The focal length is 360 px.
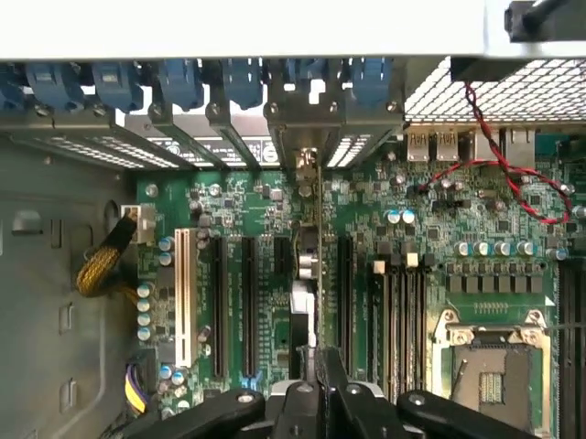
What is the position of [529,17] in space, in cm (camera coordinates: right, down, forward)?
(5.5, -4.8, 8.2)

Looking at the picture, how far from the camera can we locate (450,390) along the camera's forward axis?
0.23m

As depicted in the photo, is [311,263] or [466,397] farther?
[466,397]

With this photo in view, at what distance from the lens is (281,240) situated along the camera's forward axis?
228 mm

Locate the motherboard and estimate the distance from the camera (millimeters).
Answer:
(439,229), 234 millimeters

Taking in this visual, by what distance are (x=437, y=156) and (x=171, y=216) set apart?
17.2 centimetres

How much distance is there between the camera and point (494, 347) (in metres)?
0.23

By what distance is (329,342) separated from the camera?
0.23 metres

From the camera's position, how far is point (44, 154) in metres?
0.16

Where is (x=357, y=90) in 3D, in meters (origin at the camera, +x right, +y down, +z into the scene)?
(0.021, -0.042, 0.113)

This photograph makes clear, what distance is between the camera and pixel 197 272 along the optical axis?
0.775 ft

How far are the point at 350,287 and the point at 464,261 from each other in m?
0.08

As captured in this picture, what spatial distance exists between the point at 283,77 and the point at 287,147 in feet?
0.16

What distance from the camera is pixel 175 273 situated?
0.738 feet

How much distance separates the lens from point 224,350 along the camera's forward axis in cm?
23.5

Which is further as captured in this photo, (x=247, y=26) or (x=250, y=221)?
(x=250, y=221)

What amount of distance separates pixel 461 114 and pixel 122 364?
249 mm

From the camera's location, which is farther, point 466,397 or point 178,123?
point 466,397

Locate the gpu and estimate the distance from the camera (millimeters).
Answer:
[308, 265], 173 millimeters
